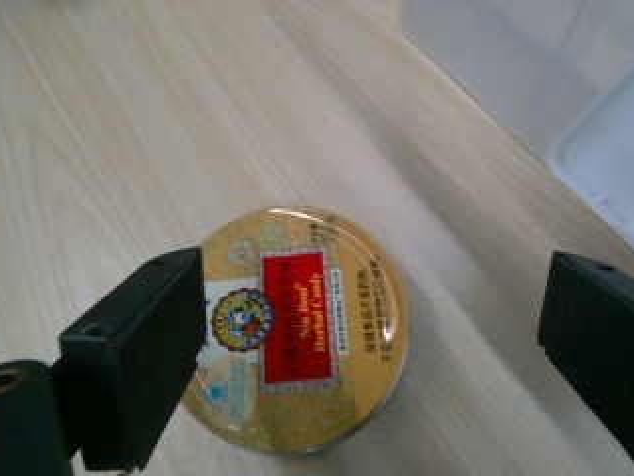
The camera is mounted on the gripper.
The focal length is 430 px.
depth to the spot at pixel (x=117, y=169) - 17.6 cm.
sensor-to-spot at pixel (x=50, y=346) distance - 14.9 cm.
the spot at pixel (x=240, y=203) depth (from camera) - 16.4 cm.
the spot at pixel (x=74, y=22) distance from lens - 21.7 cm.
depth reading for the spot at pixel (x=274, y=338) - 11.9 cm.
